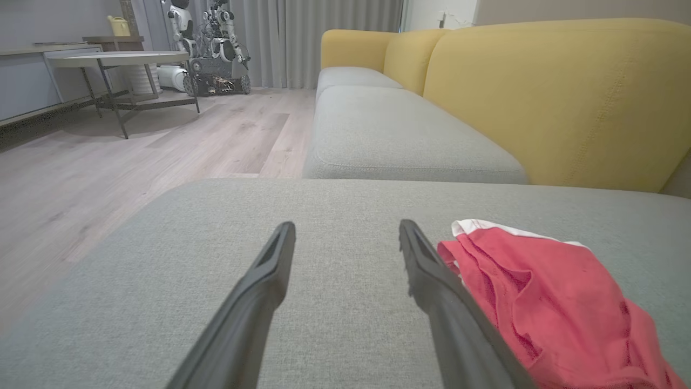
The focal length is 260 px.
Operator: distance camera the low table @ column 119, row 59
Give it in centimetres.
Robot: Roughly 145.1 centimeters.
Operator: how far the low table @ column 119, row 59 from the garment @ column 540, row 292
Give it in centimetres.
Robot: Roughly 212.3 centimeters.
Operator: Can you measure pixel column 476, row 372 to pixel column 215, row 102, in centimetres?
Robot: Roughly 301.2 centimeters.
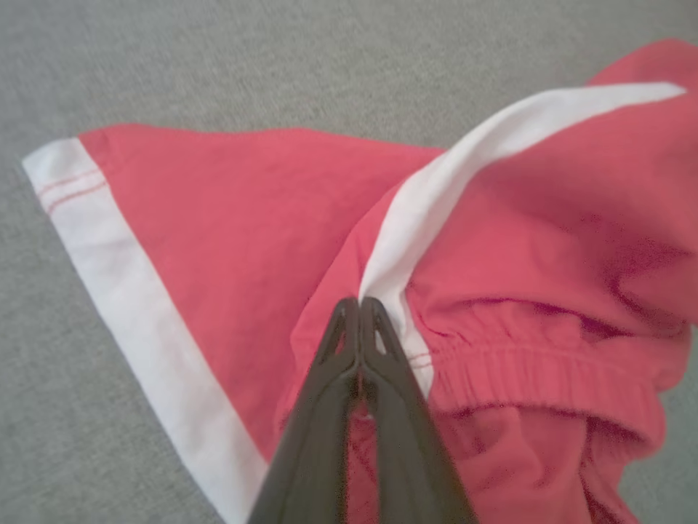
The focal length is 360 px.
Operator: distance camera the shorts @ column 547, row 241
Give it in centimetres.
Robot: Roughly 10.4 centimeters.
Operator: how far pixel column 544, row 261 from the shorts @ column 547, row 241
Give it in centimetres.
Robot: Roughly 0.6 centimeters.
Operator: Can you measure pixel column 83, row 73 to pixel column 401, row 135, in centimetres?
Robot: Roughly 12.1 centimeters.
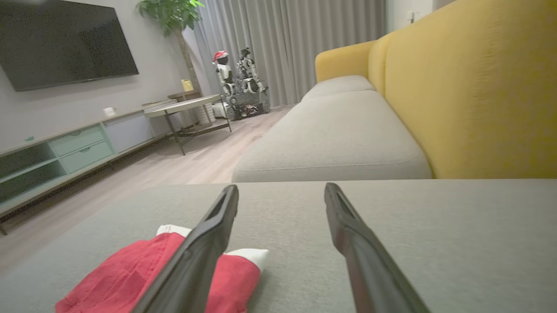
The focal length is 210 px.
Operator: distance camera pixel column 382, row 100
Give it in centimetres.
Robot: Roughly 106.9 centimeters.
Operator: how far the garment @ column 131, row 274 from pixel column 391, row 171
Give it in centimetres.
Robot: Roughly 52.9 centimeters.
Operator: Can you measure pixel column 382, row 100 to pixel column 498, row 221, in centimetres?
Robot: Roughly 96.7 centimeters.
